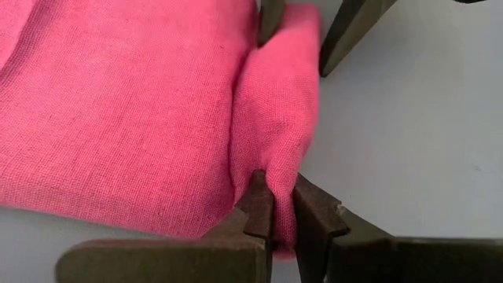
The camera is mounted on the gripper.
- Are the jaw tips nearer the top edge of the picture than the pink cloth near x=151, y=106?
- No.
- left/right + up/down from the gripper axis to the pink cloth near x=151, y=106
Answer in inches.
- Go 2.4 inches to the left and 1.2 inches up.
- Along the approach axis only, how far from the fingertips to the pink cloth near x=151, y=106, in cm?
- Looks like 2.8 centimeters.
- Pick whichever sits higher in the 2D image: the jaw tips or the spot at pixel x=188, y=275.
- The jaw tips are higher in the 2D image.
